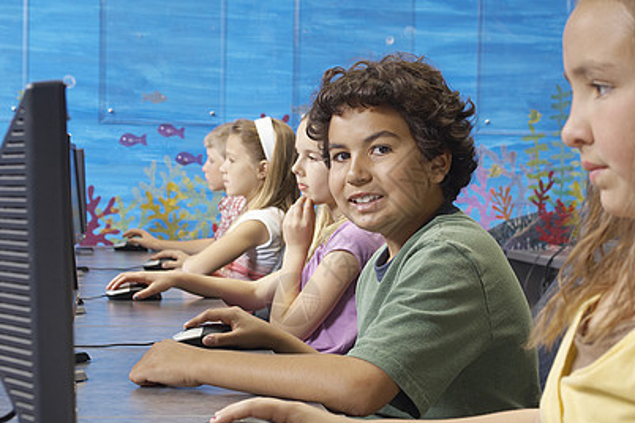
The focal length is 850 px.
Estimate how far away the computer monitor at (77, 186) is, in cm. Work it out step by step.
Opposite edges: (74, 144), (79, 242)
True size ≈ 37.4 cm
Size in pixels = √((79 - 74)² + (242 - 144)²) = 98 px
Distance = focal length · true size / size in pixels = 850 · 37.4 / 98 = 324.4 cm
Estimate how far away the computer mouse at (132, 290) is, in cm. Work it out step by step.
Opposite edges: (105, 293), (161, 294)
True size ≈ 14.4 cm
Size in pixels = √((161 - 105)² + (294 - 293)²) = 56 px
Distance = focal length · true size / size in pixels = 850 · 14.4 / 56 = 218.6 cm
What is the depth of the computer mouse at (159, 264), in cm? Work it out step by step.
Opposite edges: (143, 268), (171, 267)
True size ≈ 9.8 cm
Size in pixels = √((171 - 143)² + (268 - 267)²) = 28 px
Distance = focal length · true size / size in pixels = 850 · 9.8 / 28 = 297.5 cm
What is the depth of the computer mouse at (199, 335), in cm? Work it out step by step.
Opposite edges: (177, 342), (229, 325)
True size ≈ 9.2 cm
Size in pixels = √((229 - 177)² + (342 - 325)²) = 55 px
Distance = focal length · true size / size in pixels = 850 · 9.2 / 55 = 142.2 cm
